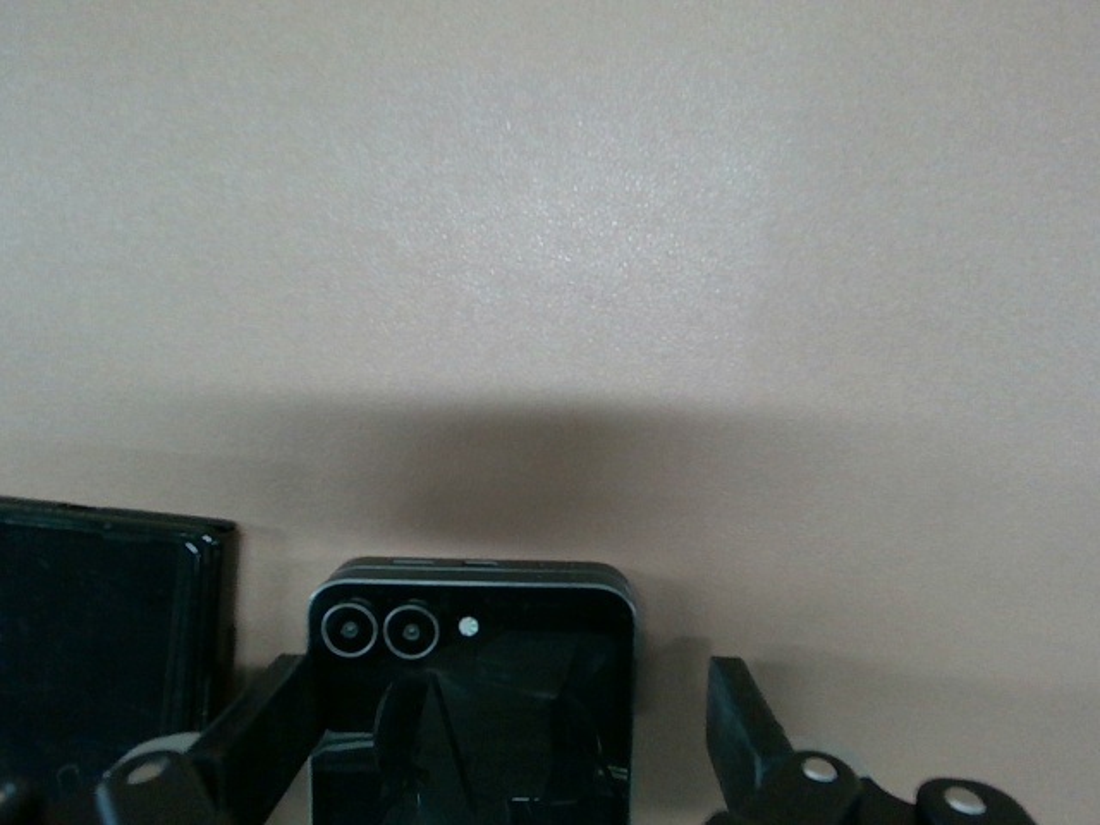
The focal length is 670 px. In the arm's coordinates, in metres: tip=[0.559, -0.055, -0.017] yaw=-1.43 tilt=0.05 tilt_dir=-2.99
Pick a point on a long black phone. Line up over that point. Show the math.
Long black phone: at (103, 636)
Going straight down, the gripper lands at: (513, 671)
Offset right in the image ~ -0.089 m
Offset up in the image ~ 0.019 m
Image right, in the arm's axes = (cos(yaw), sin(yaw)) = (cos(-1.43), sin(-1.43)) = (0.140, -0.990)
Image up, in the arm's axes = (-sin(yaw), cos(yaw)) = (0.990, 0.140)
Move = offset right * image right + offset up * image up = -0.089 * (0.140, -0.990) + 0.019 * (0.990, 0.140) = (0.006, 0.091) m
Goal = tip + move = (0.559, -0.055) + (0.006, 0.091) = (0.565, 0.036) m
Length of the move = sqrt(0.006**2 + 0.091**2) = 0.091 m
Lined up before the move (within 0.02 m)? 0.091 >= 0.02, so no
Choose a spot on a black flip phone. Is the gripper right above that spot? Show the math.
Black flip phone: at (473, 678)
Going straight down, the gripper lands at: (513, 671)
Offset right in the image ~ -0.008 m
Offset up in the image ~ 0.010 m
Image right, in the arm's axes = (cos(yaw), sin(yaw)) = (cos(-1.43), sin(-1.43)) = (0.140, -0.990)
Image up, in the arm's axes = (-sin(yaw), cos(yaw)) = (0.990, 0.140)
Move = offset right * image right + offset up * image up = -0.008 * (0.140, -0.990) + 0.010 * (0.990, 0.140) = (0.009, 0.009) m
Goal = tip + move = (0.559, -0.055) + (0.009, 0.009) = (0.568, -0.046) m
Length of the move = sqrt(0.009**2 + 0.009**2) = 0.013 m
Lined up (within 0.02 m)? 0.013 < 0.02, so yes
